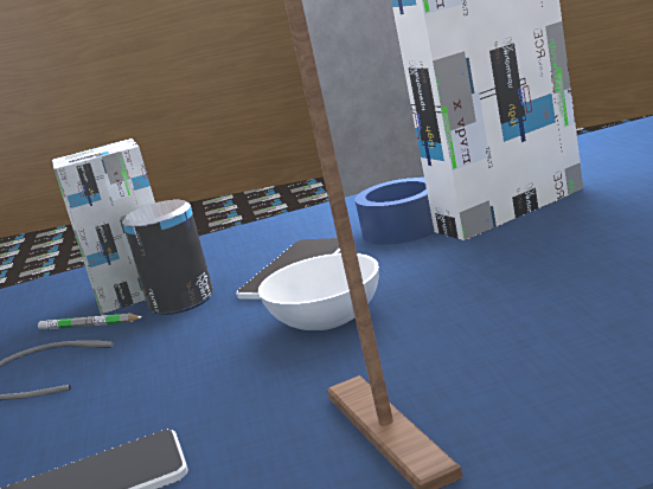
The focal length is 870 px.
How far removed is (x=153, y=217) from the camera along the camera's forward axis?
918mm

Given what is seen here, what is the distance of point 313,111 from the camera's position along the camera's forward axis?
0.55 m

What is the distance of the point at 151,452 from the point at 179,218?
320 millimetres

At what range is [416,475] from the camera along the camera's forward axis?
0.56m

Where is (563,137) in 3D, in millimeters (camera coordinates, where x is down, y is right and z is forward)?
(-126, 280, 1016)

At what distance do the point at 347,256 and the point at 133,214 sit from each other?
1.420 feet

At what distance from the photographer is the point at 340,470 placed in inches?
23.64

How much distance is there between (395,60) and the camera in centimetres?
257.4

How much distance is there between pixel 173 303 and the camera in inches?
37.04

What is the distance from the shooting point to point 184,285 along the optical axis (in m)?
0.94

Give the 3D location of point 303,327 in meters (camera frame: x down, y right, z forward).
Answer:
(0.077, -0.021, 0.807)

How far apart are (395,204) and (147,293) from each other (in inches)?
11.54

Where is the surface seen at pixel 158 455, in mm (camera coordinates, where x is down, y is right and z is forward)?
(158, -126, 658)

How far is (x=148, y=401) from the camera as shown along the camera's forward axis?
76.3 centimetres

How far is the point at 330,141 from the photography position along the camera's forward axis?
1.816ft
